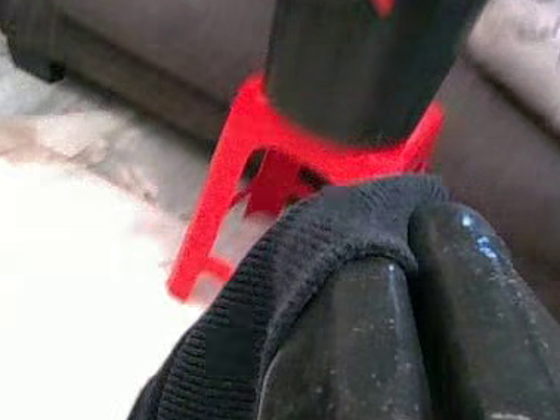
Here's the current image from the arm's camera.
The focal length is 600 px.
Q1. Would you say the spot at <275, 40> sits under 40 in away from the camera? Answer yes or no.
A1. Yes

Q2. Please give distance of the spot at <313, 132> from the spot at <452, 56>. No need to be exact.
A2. ~8 in

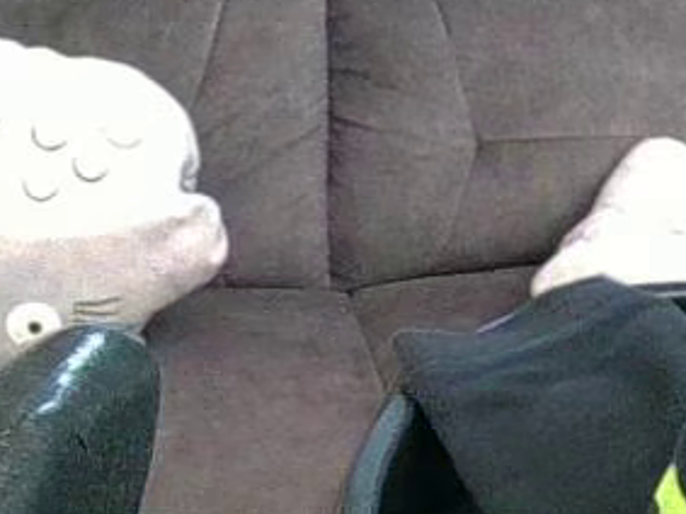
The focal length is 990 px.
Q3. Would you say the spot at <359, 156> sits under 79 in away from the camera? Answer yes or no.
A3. Yes

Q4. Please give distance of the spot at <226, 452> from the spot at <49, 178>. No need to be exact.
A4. ~9 in

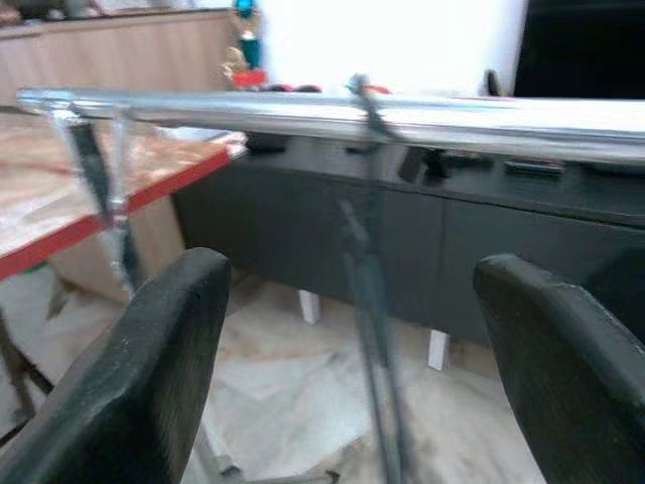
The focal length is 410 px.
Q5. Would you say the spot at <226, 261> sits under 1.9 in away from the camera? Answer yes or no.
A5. No

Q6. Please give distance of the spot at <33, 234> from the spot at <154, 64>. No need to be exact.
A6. ~31 in

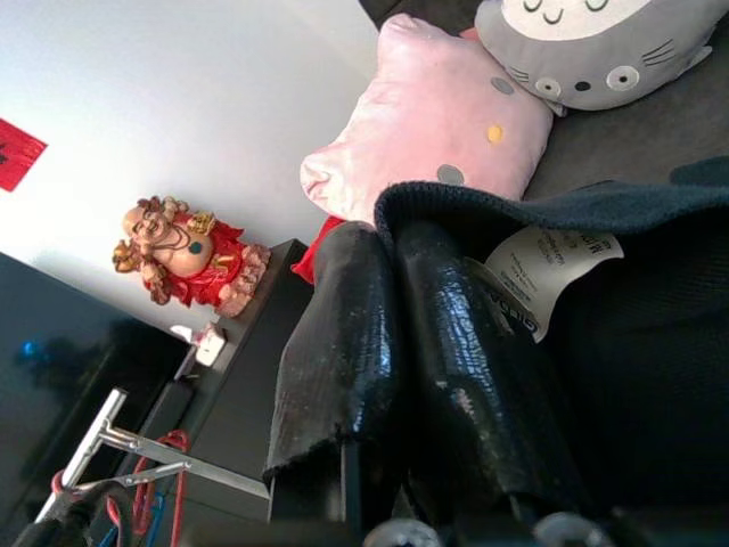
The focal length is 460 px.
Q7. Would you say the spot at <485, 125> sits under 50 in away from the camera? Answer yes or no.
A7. Yes

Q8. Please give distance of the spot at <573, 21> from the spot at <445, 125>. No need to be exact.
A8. ~7 in

